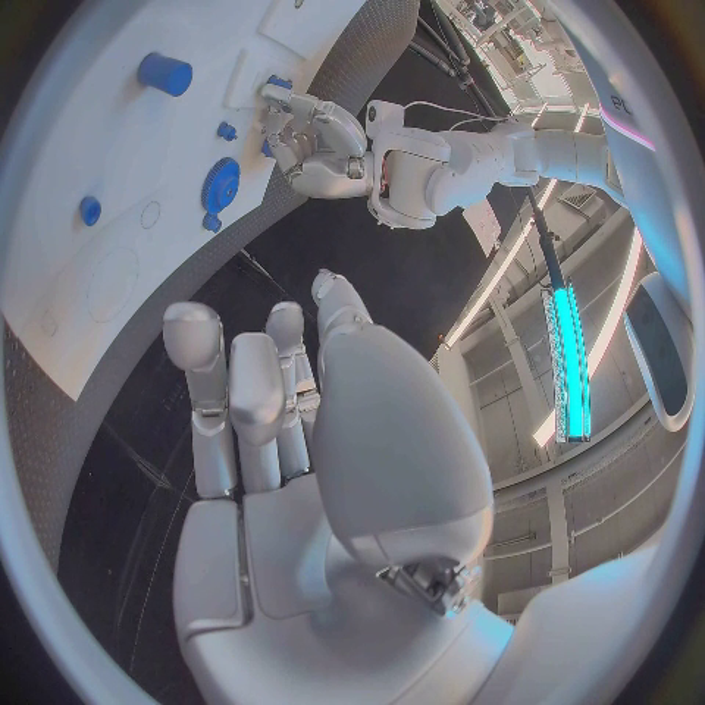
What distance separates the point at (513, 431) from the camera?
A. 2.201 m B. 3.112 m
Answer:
A
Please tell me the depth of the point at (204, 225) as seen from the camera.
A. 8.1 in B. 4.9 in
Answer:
A
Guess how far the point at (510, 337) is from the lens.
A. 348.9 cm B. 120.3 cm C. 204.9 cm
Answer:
C
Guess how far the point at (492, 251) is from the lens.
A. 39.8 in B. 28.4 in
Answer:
A
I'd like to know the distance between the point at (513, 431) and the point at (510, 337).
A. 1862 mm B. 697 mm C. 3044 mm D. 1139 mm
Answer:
D
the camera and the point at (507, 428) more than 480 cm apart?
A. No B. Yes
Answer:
A
